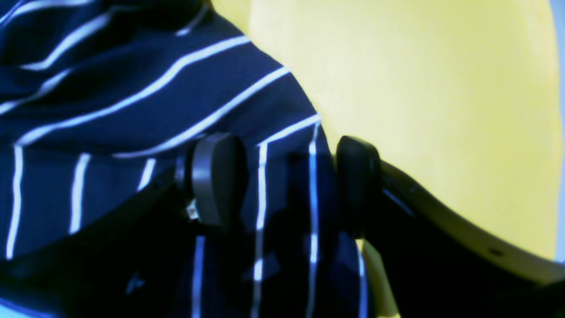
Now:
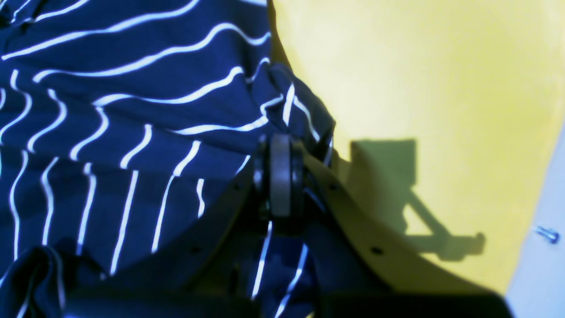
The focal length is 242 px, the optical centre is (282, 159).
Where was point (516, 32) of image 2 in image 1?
[496, 76]
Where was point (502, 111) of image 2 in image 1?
[504, 154]
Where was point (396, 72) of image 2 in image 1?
[399, 129]
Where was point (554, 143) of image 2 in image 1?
[553, 176]
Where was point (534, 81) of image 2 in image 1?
[522, 120]
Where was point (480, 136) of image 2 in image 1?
[492, 182]
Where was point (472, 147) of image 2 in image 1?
[488, 196]
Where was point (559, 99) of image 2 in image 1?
[546, 134]
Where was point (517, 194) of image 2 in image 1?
[537, 235]
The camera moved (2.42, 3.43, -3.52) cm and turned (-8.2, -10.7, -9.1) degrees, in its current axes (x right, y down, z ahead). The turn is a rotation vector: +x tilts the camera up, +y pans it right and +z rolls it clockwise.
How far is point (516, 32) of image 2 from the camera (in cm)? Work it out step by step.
Same point in image 1: (496, 76)
Lens distortion: small
With the camera's turn undone = (496, 76) rotated by (8.2, 10.7, 9.1) degrees = (630, 61)
Parallax in x = 630 − 516 = 114 px
Pixels from centre = 630 − 282 = 348 px
Depth = (focal length × move right − pixels from centre × move ahead) ÷ parallax = (242 × 2.42 − 348 × (-3.52)) ÷ 114 = (585.64 − (-1224.96)) ÷ 114 = 1810.6 ÷ 114 = 15.9 cm
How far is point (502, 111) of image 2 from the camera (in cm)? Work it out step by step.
Same point in image 1: (504, 154)
Lens distortion: small
With the camera's turn undone = (504, 154) rotated by (8.2, 10.7, 9.1) degrees = (607, 162)
Parallax in x = 607 − 502 = 105 px
Pixels from centre = 607 − 282 = 325 px
Depth = (focal length × move right − pixels from centre × move ahead) ÷ parallax = (242 × 2.42 − 325 × (-3.52)) ÷ 105 = (585.64 − (-1144)) ÷ 105 = 1729.64 ÷ 105 = 16.5 cm
